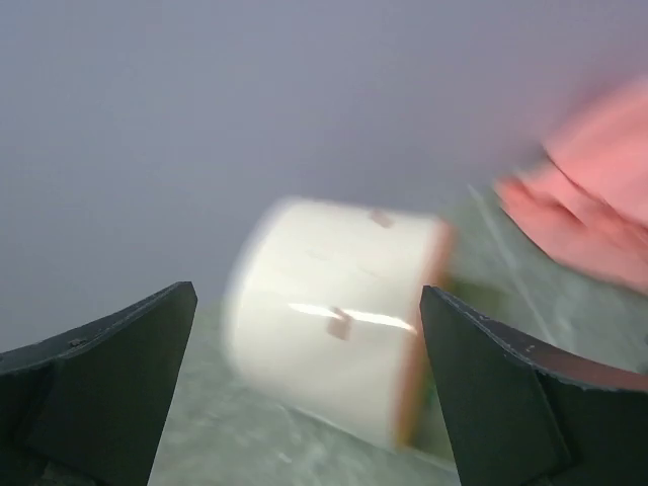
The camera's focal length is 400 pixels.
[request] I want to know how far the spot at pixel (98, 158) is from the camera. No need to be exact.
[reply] 437 mm
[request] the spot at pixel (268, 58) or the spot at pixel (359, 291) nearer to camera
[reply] The spot at pixel (359, 291)
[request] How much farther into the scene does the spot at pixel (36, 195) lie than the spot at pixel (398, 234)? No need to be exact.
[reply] 103 mm
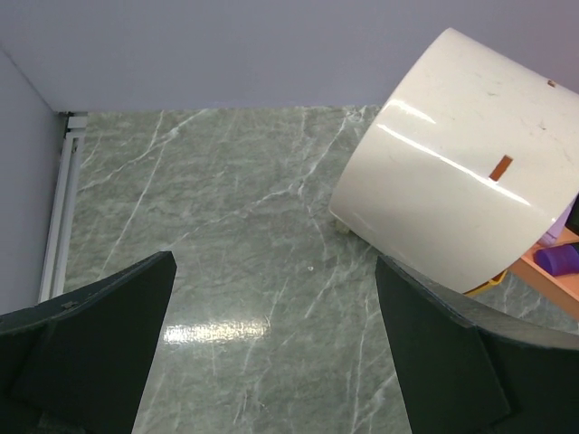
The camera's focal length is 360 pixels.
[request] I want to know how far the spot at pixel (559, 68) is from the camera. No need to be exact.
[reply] 560 mm
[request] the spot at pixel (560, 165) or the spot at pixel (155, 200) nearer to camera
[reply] The spot at pixel (560, 165)
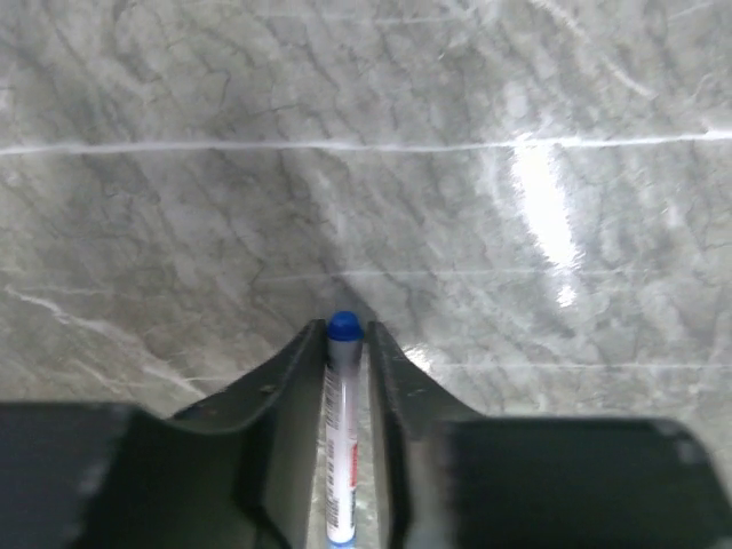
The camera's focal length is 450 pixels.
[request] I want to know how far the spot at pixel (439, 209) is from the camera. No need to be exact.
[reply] 139 mm
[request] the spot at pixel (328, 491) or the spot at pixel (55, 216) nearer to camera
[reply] The spot at pixel (55, 216)
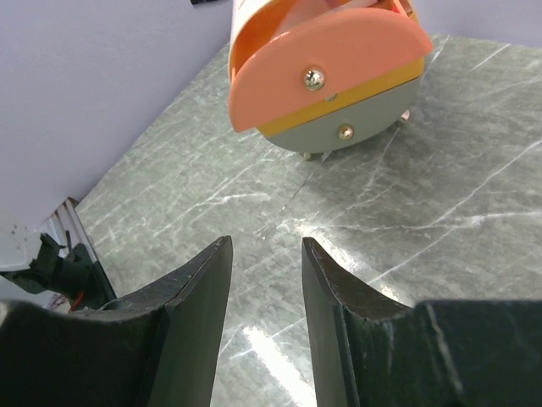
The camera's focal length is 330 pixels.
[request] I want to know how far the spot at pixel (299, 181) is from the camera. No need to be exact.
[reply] 536 mm
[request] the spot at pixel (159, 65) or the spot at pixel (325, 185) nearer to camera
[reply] The spot at pixel (325, 185)
